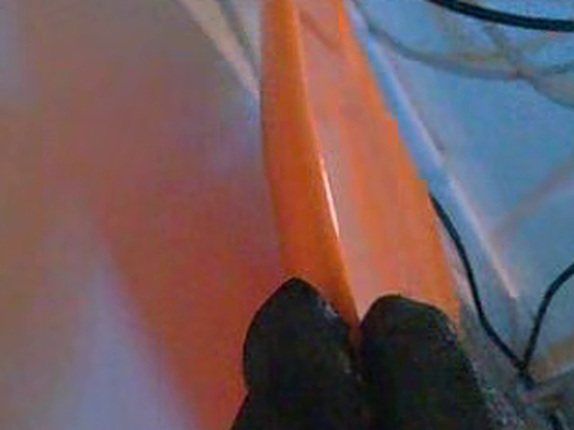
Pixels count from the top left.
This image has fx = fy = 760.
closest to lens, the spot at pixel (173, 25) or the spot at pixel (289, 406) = The spot at pixel (289, 406).
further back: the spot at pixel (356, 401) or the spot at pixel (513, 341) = The spot at pixel (513, 341).
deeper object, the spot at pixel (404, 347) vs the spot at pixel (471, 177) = The spot at pixel (471, 177).
